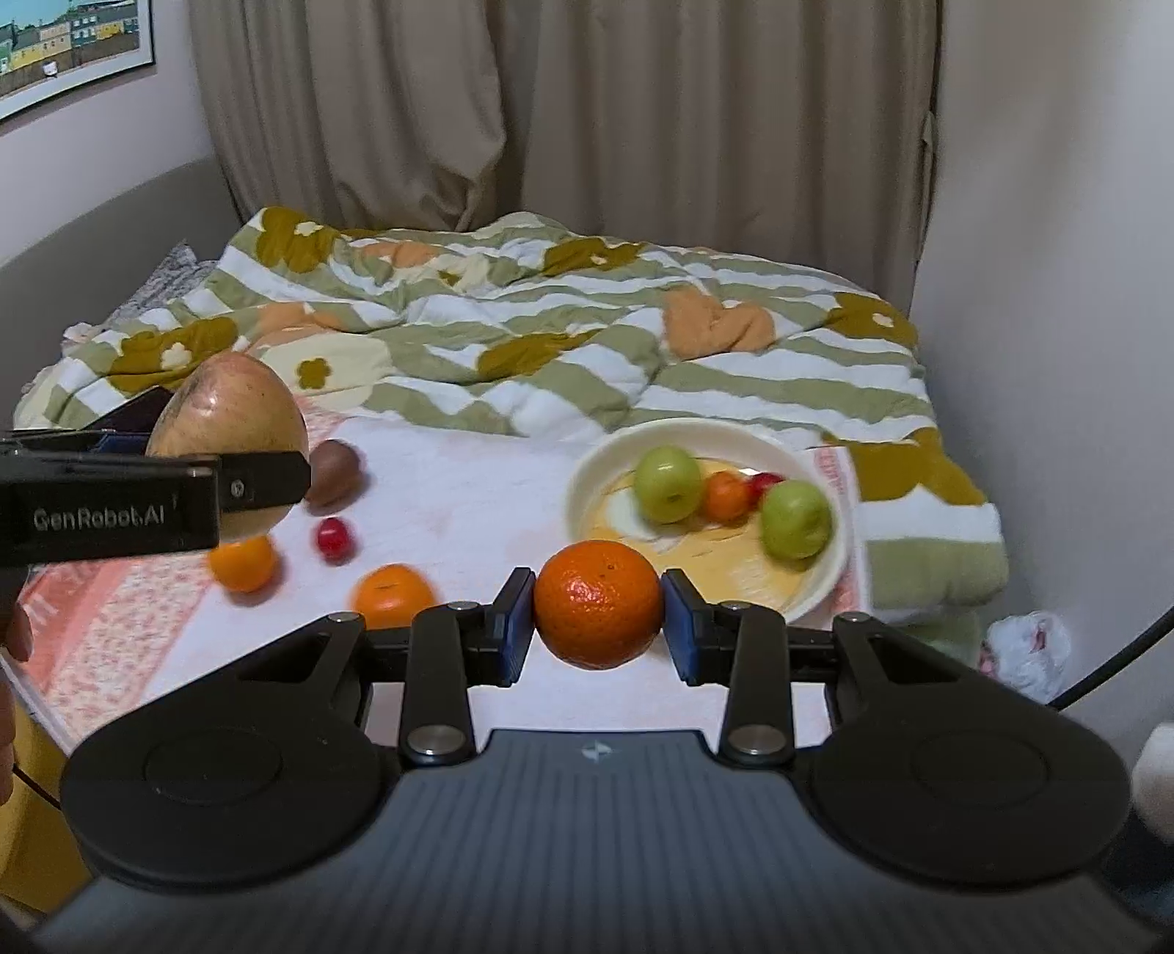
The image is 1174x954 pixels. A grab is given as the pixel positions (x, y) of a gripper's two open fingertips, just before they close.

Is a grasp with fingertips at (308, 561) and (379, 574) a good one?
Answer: No

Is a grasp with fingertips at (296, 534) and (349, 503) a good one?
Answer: No

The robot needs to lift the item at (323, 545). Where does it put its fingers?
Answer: [[309, 562], [365, 531]]

